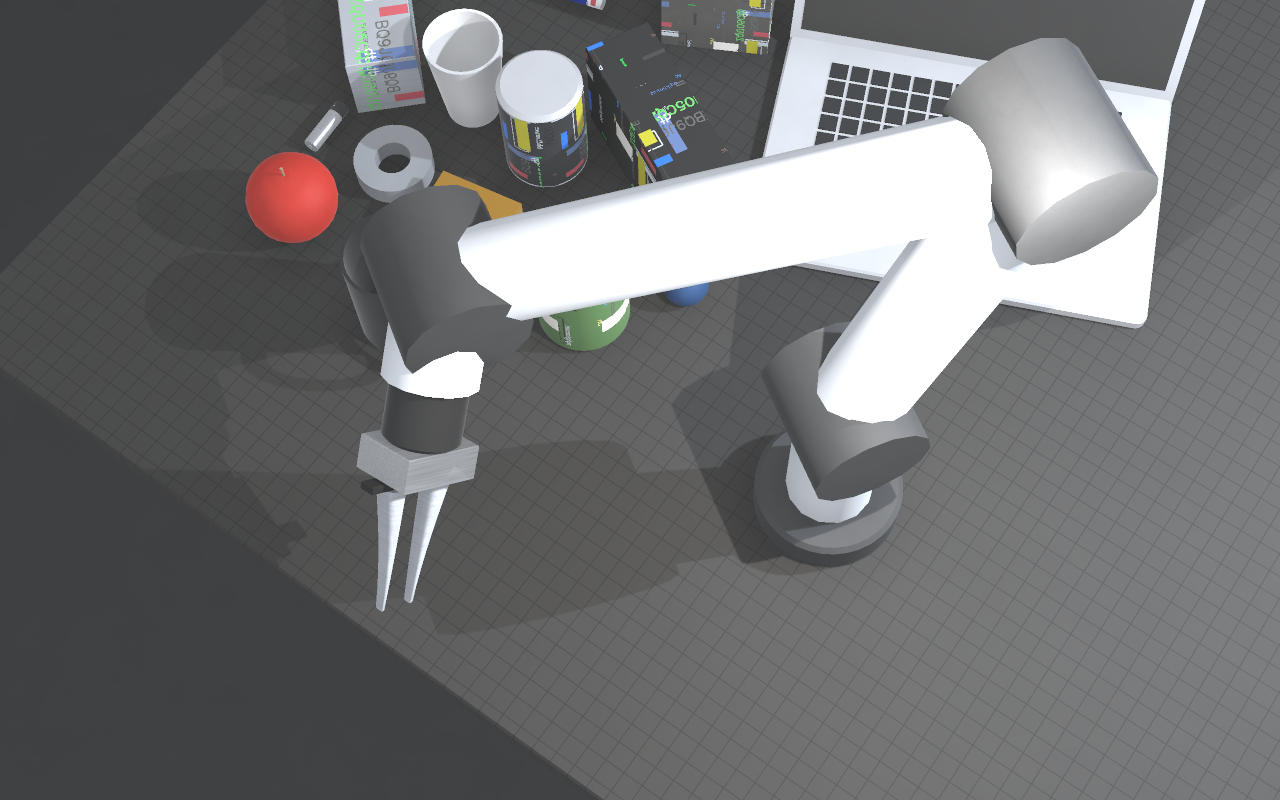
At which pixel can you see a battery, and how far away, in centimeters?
(326, 126), 157.0 centimeters

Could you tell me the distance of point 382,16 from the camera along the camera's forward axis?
1.548 meters

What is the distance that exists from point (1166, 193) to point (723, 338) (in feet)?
1.372

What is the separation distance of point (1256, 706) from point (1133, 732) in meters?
0.099

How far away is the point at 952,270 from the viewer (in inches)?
42.49

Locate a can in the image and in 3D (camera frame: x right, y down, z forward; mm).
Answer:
[543,117], at (-81, -236, 1457)

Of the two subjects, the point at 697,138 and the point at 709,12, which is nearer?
the point at 697,138

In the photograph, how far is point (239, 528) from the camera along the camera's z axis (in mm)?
1424

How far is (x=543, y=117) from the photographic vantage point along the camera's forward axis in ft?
4.779

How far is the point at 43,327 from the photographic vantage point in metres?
1.504

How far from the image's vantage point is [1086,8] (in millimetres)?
1525

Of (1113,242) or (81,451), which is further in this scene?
(81,451)

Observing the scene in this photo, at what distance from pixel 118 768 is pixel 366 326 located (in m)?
1.035

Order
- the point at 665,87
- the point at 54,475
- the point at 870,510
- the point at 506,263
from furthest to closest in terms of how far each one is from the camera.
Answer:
the point at 54,475, the point at 665,87, the point at 870,510, the point at 506,263

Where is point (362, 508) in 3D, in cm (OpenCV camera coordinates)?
(-22.7, 8.9, 142.9)

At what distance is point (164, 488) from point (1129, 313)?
82.2cm

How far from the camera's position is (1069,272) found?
1496 mm

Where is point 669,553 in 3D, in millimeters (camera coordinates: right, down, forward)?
(24, 124, 1408)

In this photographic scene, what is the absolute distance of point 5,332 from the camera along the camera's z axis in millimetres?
1503
